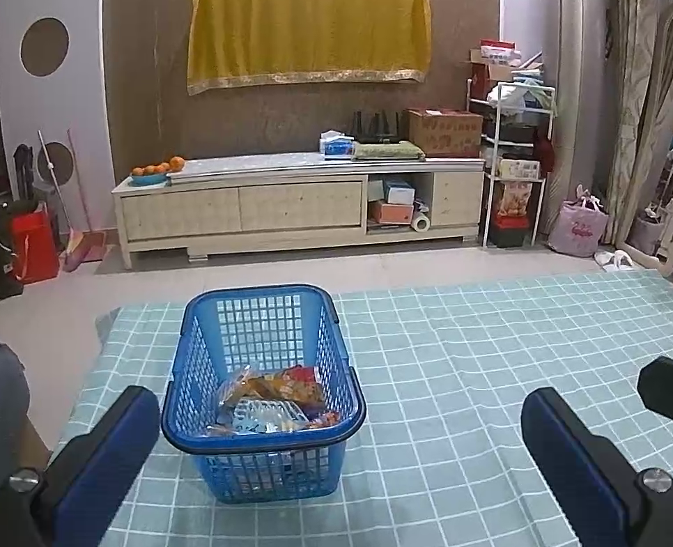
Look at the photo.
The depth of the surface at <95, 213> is 2.0 m.
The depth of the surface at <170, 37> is 1.7 m.
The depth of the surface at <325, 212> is 1.9 m.
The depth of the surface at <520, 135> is 1.8 m.
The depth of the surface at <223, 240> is 1.8 m.
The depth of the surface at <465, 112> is 2.0 m.
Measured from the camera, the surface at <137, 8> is 1.6 m away.
